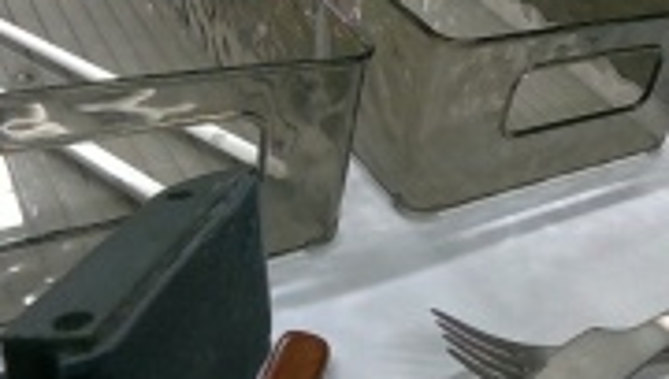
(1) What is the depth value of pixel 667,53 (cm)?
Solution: 31.7 cm
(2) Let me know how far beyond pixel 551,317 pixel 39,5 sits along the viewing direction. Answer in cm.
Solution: 12.5 cm
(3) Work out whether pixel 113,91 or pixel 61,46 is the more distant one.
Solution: pixel 61,46
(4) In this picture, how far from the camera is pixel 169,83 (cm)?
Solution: 21.9 cm
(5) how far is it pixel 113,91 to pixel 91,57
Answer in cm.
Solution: 16.4 cm
